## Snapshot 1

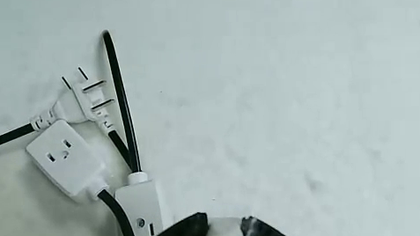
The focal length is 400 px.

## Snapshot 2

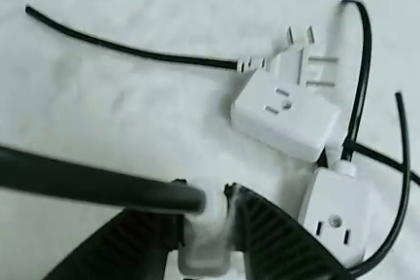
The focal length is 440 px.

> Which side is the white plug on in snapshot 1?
left
